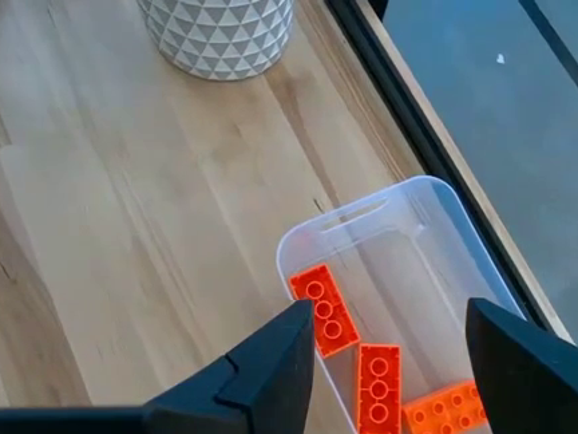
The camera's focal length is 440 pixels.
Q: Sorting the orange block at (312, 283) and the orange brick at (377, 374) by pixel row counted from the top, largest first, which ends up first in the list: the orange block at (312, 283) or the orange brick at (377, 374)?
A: the orange brick
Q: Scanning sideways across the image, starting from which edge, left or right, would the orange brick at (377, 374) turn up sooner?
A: right
